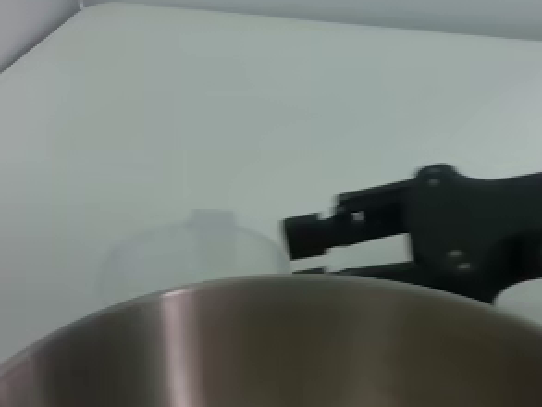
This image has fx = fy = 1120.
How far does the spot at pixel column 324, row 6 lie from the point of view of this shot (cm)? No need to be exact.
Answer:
It's about 84 cm away.
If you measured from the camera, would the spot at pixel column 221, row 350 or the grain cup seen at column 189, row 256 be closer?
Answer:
the spot at pixel column 221, row 350
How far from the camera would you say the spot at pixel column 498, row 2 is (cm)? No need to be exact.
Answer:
About 81 cm from the camera.
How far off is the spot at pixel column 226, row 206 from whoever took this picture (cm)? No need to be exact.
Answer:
Approximately 61 cm.
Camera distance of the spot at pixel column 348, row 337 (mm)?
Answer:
The spot at pixel column 348, row 337 sits about 398 mm away.
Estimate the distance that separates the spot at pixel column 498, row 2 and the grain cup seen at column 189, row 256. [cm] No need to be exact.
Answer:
Estimated: 36 cm.
